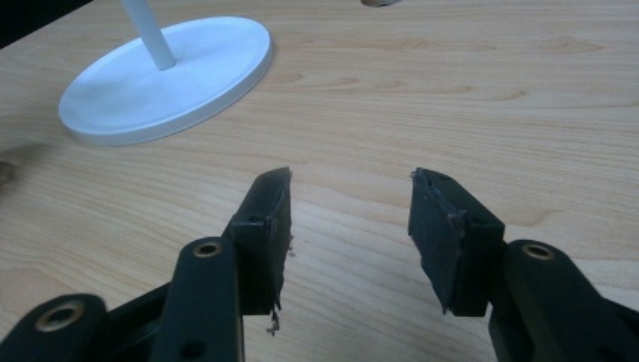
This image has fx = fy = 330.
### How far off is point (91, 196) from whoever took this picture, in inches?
8.9 inches

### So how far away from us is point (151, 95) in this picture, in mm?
287 millimeters

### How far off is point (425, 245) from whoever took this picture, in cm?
9.2 centimeters

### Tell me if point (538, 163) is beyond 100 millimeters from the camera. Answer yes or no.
yes

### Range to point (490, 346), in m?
0.125 meters

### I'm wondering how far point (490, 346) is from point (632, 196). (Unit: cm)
10.4 centimeters

